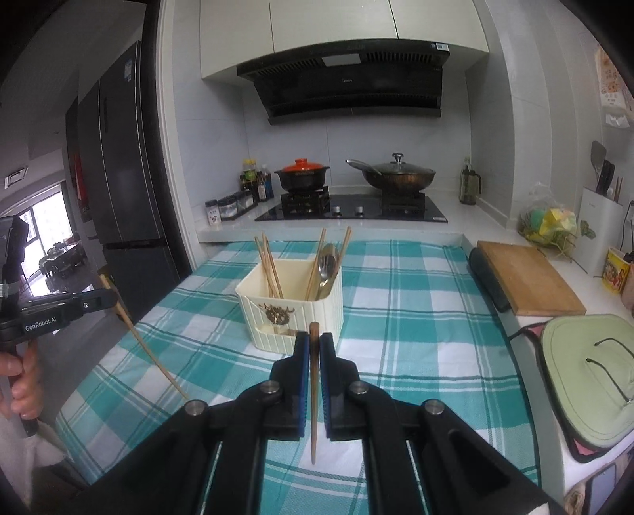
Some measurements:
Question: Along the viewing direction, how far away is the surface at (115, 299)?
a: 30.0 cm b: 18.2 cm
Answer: b

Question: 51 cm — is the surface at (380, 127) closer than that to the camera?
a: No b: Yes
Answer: a

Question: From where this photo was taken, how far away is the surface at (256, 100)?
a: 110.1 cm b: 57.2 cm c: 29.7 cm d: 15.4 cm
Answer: a

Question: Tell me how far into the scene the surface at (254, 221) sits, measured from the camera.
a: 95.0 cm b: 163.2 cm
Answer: a

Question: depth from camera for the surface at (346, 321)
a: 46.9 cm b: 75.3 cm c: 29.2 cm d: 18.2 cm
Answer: a

